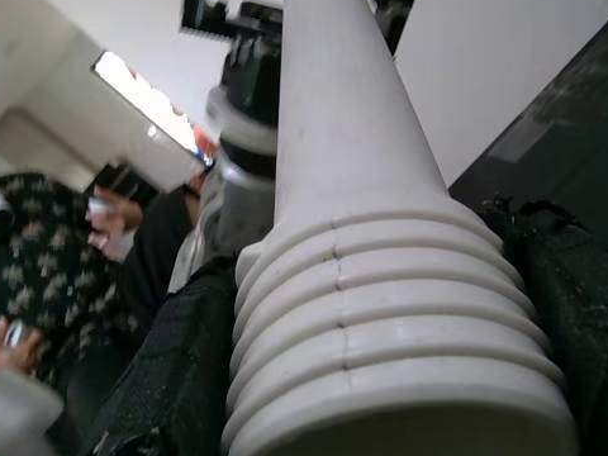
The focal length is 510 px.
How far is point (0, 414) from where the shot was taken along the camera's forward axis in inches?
12.54

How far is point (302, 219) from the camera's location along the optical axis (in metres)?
0.08

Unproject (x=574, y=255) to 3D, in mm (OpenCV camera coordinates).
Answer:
(39, 4, 72)

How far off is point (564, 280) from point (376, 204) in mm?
28

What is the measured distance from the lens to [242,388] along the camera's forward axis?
0.07 meters

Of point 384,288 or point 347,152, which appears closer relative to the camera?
point 384,288

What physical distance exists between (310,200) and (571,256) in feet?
0.13

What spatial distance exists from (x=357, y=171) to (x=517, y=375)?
0.135ft

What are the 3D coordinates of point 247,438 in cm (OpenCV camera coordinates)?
(-0.7, 2.5, 6.3)

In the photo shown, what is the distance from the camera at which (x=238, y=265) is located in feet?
0.28

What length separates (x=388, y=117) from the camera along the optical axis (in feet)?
0.33

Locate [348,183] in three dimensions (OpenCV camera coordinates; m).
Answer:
(0.008, -0.008, 0.085)

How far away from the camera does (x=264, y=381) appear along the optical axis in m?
0.06

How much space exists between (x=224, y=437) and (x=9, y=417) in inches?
12.28

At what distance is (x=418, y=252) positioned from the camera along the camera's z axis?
6.7cm

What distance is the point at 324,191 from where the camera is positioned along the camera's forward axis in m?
0.08

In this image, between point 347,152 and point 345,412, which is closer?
point 345,412

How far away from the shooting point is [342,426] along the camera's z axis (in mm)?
68

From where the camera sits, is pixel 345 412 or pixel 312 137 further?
pixel 312 137

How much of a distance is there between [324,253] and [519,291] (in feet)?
0.09
